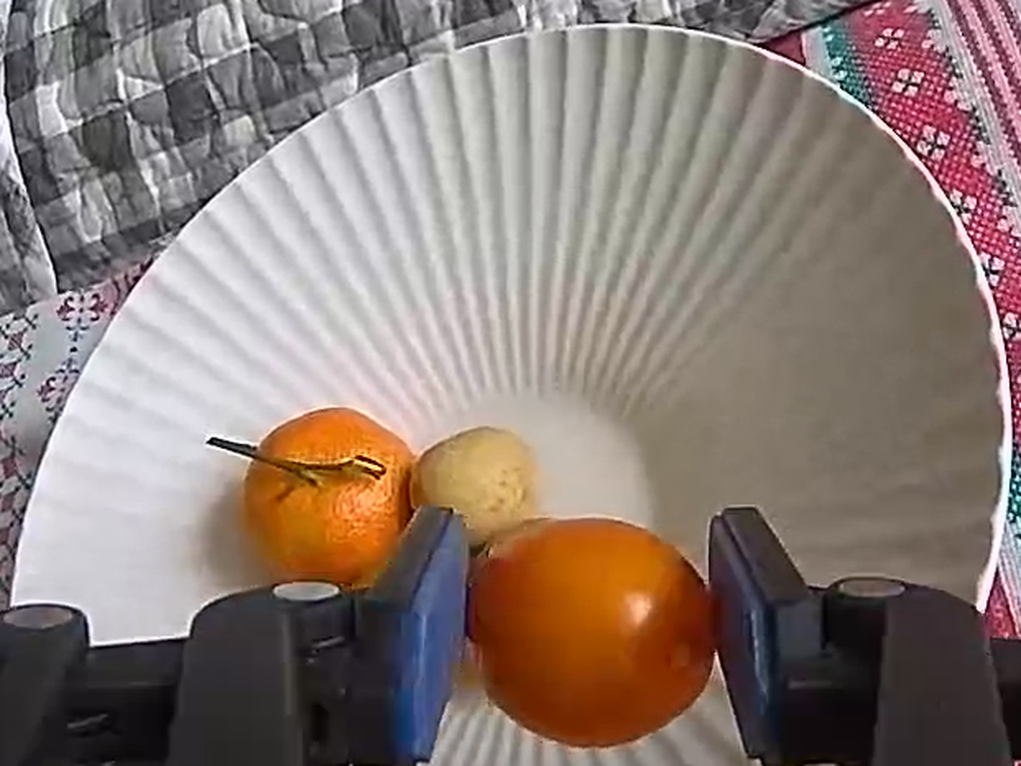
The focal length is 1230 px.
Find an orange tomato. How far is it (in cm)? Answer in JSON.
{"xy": [591, 625], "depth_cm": 13.0}
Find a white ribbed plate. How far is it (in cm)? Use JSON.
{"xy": [655, 253], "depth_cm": 24.9}
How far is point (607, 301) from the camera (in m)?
0.255
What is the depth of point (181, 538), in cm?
25.7
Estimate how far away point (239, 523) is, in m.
0.259
